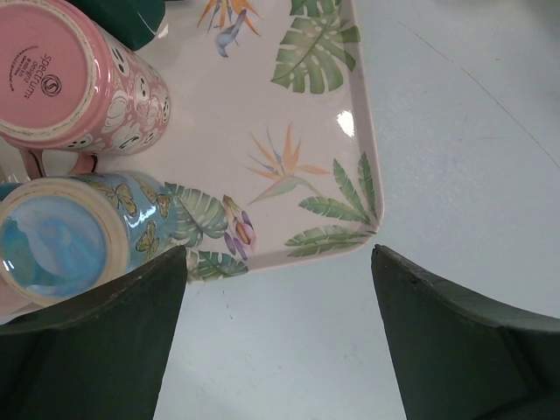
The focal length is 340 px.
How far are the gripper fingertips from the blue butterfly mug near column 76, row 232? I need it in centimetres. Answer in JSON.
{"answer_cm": 13.2}
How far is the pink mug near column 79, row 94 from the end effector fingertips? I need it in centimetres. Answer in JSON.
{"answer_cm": 14.7}
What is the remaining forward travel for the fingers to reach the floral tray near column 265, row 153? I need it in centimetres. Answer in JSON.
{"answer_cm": 16.1}
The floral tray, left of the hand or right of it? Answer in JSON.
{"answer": "left"}
